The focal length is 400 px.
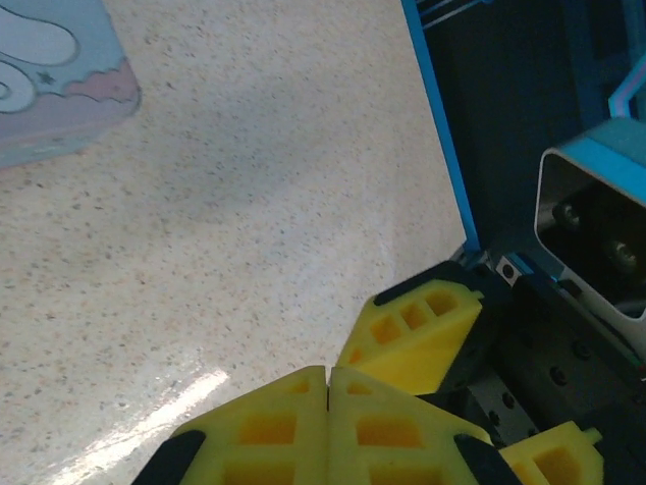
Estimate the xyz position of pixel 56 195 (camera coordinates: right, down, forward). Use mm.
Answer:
(-155, -28, 229)

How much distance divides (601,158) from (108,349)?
26.2 cm

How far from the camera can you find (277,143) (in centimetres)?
35.4

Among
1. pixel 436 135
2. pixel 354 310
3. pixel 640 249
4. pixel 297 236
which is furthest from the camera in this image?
pixel 436 135

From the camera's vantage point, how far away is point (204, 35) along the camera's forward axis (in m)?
0.309

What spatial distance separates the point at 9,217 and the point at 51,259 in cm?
3.0

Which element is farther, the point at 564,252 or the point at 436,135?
the point at 436,135

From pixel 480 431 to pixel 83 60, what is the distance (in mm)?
207

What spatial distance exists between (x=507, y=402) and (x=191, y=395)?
0.208 metres

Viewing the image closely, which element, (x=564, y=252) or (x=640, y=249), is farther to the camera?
(x=564, y=252)

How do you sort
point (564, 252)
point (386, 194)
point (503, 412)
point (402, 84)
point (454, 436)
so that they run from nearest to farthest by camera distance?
point (454, 436)
point (564, 252)
point (503, 412)
point (386, 194)
point (402, 84)

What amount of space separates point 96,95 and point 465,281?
18.0 centimetres

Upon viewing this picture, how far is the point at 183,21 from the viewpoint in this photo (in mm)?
297

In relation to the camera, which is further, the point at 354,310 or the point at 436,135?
the point at 436,135

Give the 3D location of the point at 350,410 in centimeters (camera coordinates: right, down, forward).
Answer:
(0.5, 2.9, 6.9)

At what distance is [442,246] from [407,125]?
0.173 m

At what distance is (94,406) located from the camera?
233mm

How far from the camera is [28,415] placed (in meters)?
0.210

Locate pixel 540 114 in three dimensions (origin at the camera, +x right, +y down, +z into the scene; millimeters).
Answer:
(300, -177, 543)

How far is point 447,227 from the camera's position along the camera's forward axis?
57.5cm

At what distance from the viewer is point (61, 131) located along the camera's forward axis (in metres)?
0.169

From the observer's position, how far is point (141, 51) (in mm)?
271

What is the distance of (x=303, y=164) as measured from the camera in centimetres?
37.5
